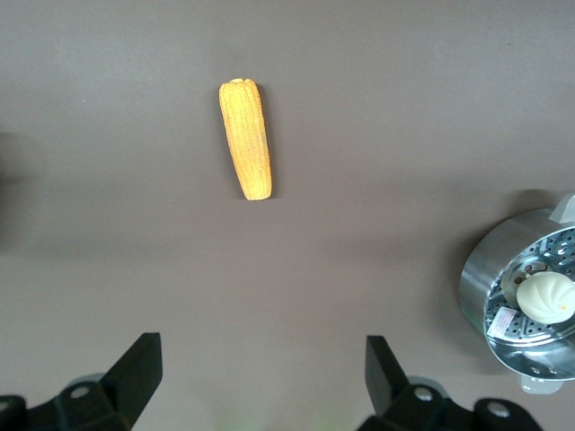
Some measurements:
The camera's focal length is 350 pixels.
Operator: How do I get the pale bun at 544,295 to the location of the corn at 246,138? Answer in camera directions: left/right, up/down, forward/back.
Robot: left 425 mm / up 213 mm / back 69 mm
Operator: Is the corn too wide to grasp if the fingers open to 30 mm?
Robot: yes
